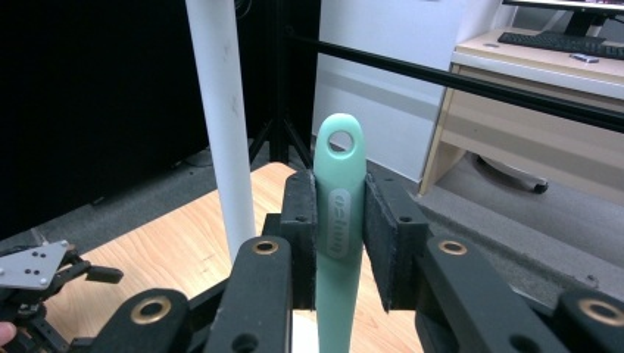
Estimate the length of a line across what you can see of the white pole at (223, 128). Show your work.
Actual span ≈ 1.8 cm
Edges: (208, 131), (244, 125)
Span in pixels = sqrt((244 - 208)^2 + (131 - 125)^2) = 36 px
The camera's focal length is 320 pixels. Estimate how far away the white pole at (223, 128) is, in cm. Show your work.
Distance = focal length * actual span / span in pixels = 320 * 1.8 / 36 = 16.0 cm
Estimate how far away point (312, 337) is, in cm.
40.6
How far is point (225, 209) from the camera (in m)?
0.18
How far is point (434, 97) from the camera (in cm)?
140.2
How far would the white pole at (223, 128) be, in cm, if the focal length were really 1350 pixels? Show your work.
Distance = focal length * actual span / span in pixels = 1350 * 1.8 / 36 = 67.5 cm
